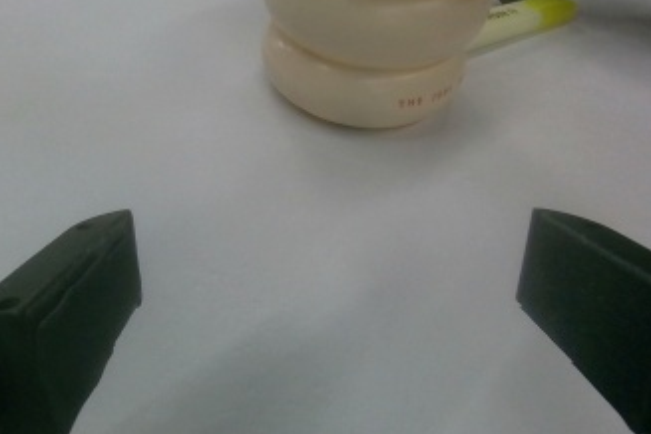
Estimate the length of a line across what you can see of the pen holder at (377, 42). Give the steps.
Real size ≈ 9.3 cm
Edge pixels: (263, 45), (468, 45)
Size in pixels = 468 − 263 = 205 px
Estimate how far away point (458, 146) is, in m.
0.207
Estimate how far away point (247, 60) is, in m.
0.246
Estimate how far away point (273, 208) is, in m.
0.176
